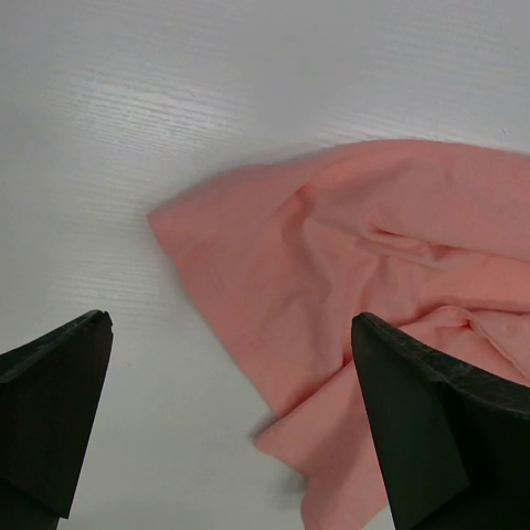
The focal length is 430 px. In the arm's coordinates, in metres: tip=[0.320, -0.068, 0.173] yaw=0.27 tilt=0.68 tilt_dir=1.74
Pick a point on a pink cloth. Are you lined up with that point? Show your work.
Pink cloth: at (468, 245)
Going straight down, the gripper lands at: (221, 248)
Gap right in the image ≈ 0.179 m
Gap up in the image ≈ -0.001 m
Image right, in the arm's axes = (cos(yaw), sin(yaw)) = (cos(0.27), sin(0.27)) = (0.964, 0.267)
Image up, in the arm's axes = (-sin(yaw), cos(yaw)) = (-0.267, 0.964)
Move = gap right × image right + gap up × image up = 0.179 × (0.964, 0.267) + (-0.001) × (-0.267, 0.964) = (0.173, 0.047) m
Goal = tip + move = (0.320, -0.068) + (0.173, 0.047) = (0.493, -0.021) m
Distance to move = √(0.173² + 0.047²) = 0.179 m
Lined up (within 0.02 m)? 0.179 ≥ 0.02, so no
